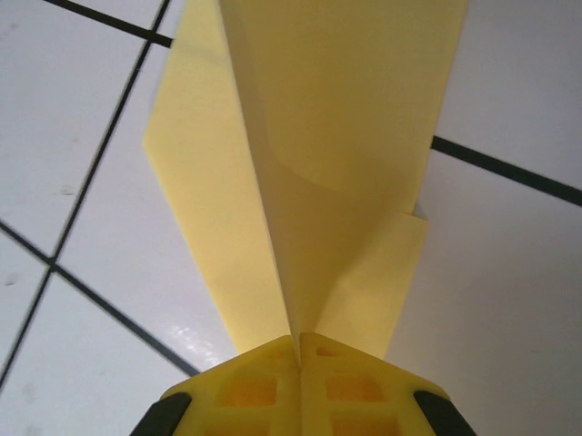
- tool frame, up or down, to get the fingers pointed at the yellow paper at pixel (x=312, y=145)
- up
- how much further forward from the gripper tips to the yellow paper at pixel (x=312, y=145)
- around 1.7in
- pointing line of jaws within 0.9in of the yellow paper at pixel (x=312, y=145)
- nope
